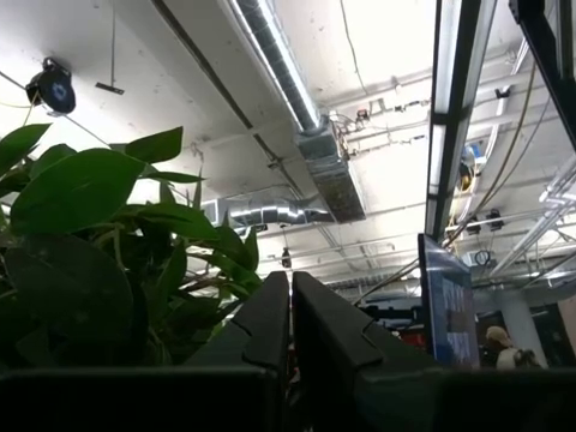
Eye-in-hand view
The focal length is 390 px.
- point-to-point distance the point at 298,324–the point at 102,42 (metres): 2.76
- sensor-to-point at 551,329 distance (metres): 5.14
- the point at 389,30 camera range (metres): 2.46
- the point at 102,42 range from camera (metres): 2.33
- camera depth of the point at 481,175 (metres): 3.92
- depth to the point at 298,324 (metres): 0.09
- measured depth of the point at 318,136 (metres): 2.75
